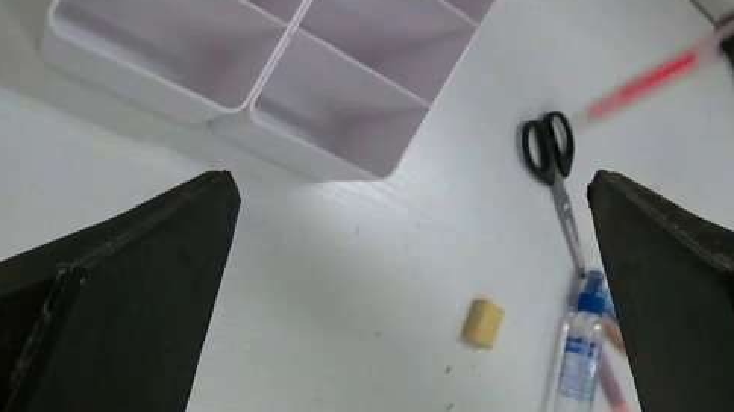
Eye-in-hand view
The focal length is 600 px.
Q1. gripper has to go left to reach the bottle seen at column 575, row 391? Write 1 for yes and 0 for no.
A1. 0

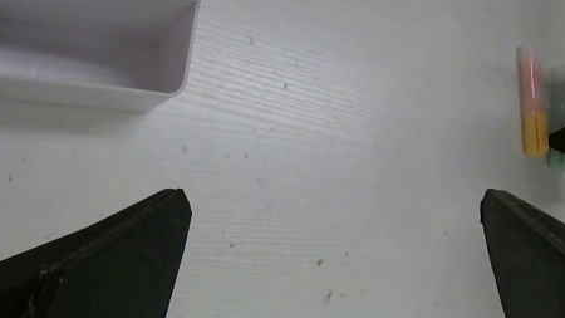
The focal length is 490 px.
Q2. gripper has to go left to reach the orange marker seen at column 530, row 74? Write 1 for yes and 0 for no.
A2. 0

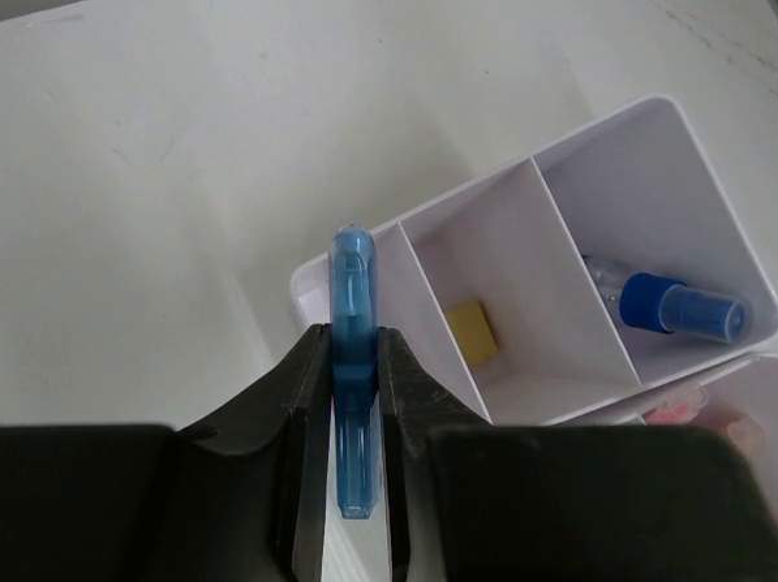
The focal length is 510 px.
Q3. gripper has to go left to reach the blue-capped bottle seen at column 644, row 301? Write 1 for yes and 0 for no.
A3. 0

